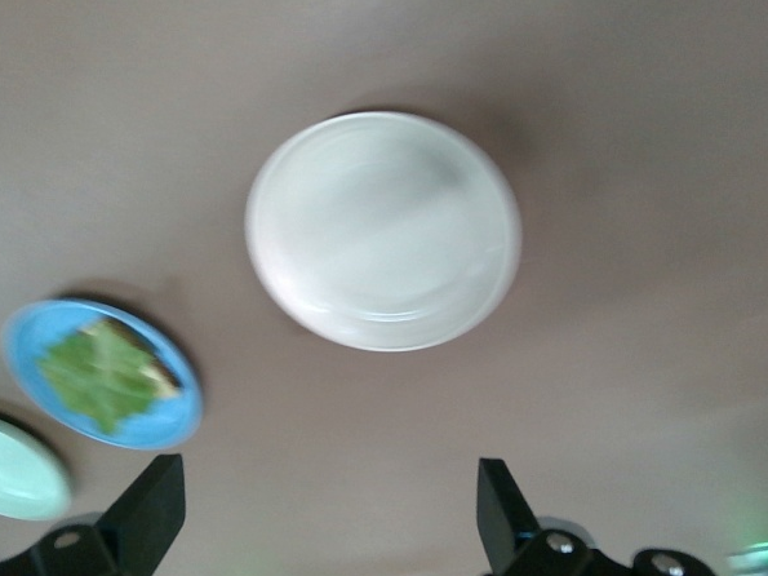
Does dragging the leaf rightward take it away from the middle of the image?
no
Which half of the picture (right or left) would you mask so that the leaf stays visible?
right
